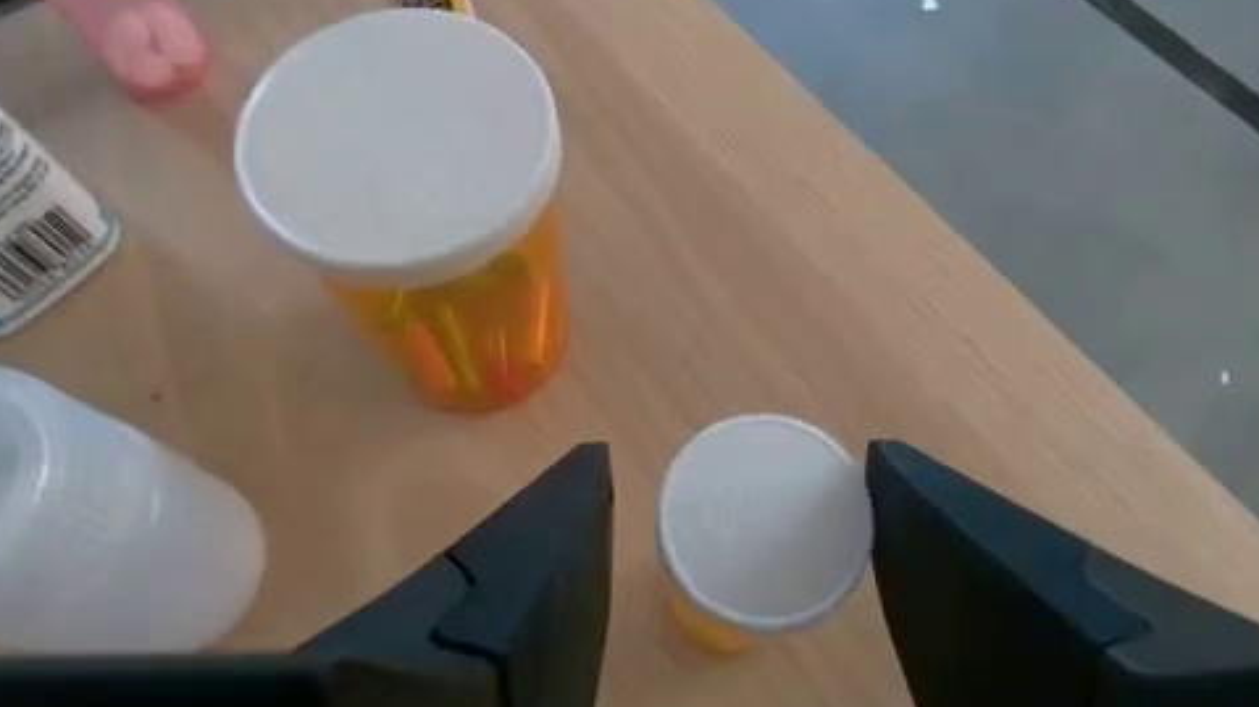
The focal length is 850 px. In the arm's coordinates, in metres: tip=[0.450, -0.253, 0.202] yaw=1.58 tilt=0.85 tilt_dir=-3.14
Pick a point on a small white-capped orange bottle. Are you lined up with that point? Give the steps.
Small white-capped orange bottle: at (766, 537)
Spot straight below the gripper: (750, 474)
Gap right in the image ≈ 0.001 m
Gap up in the image ≈ -0.010 m
Image right, in the arm's axes = (cos(yaw), sin(yaw)) = (cos(1.58), sin(1.58)) = (-0.009, 1.000)
Image up, in the arm's axes = (-sin(yaw), cos(yaw)) = (-1.000, -0.009)
Move = gap right · image right + gap up · image up = 0.001 · (-0.009, 1.000) + (-0.010) · (-1.000, -0.009) = (0.010, 0.001) m
New position = tip + move = (0.450, -0.253) + (0.010, 0.001) = (0.460, -0.252) m
Length of the move = √(0.010² + 0.001²) = 0.010 m
Lined up (within 0.02 m)? 0.010 < 0.02, so yes
